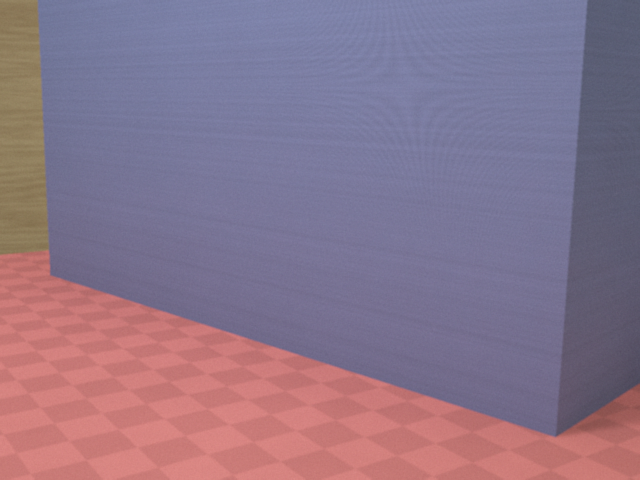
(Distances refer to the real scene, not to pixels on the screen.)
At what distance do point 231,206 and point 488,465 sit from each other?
0.678ft

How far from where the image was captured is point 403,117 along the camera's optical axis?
343mm

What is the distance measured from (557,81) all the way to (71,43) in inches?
13.73

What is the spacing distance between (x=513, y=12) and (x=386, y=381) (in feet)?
0.57

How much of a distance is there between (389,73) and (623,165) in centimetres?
10.6

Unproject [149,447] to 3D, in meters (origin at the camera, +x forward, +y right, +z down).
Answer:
(0.296, -0.064, 0.078)

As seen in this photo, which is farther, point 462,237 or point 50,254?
point 50,254

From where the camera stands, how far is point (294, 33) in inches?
15.02

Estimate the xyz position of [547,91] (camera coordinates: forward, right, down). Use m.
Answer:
(0.296, 0.086, -0.056)

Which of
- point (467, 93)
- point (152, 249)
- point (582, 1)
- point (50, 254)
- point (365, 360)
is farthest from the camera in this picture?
point (50, 254)

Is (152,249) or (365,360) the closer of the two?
(365,360)

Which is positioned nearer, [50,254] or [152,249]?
[152,249]

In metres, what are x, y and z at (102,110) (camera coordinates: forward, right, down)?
(0.505, -0.140, -0.083)

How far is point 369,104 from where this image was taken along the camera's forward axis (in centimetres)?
35.5

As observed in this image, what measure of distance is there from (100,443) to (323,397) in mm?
99

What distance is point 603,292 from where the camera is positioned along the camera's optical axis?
1.071ft

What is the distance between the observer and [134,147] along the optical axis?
485 millimetres

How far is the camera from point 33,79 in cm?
279.5

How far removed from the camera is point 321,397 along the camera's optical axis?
348mm

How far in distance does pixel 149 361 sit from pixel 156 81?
16.9cm

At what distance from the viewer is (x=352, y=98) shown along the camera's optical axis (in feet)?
1.19

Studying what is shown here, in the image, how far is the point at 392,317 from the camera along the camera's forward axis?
360mm

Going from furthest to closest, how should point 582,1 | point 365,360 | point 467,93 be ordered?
point 365,360 > point 467,93 > point 582,1
